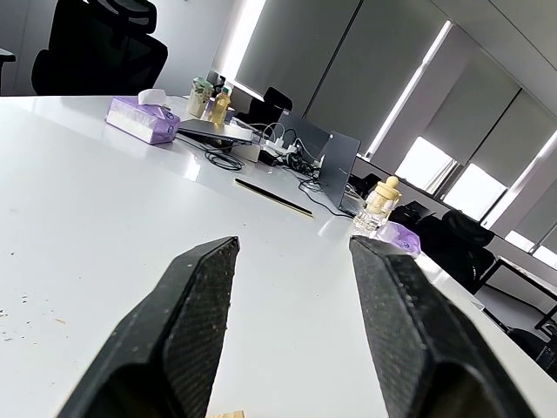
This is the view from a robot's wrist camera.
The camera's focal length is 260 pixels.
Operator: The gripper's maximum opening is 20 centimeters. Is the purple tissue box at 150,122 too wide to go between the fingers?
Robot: Nope
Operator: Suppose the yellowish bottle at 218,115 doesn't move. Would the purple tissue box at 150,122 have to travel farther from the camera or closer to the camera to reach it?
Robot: farther
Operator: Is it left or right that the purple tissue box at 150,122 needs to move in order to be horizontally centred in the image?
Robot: right
